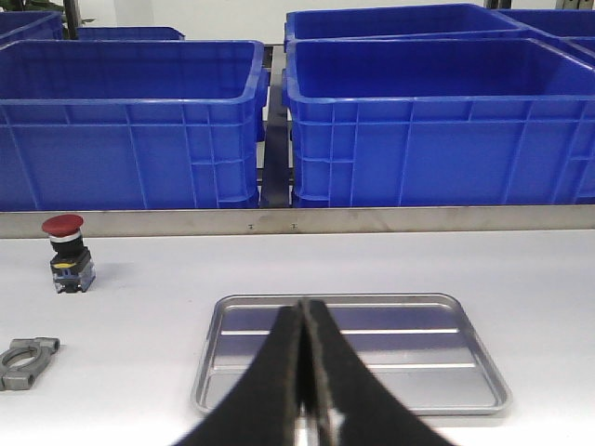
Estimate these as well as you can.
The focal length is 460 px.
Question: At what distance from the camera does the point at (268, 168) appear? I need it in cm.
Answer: 69.9 centimeters

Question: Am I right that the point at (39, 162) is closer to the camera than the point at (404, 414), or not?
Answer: no

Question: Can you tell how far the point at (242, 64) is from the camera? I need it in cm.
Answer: 80.1 centimeters

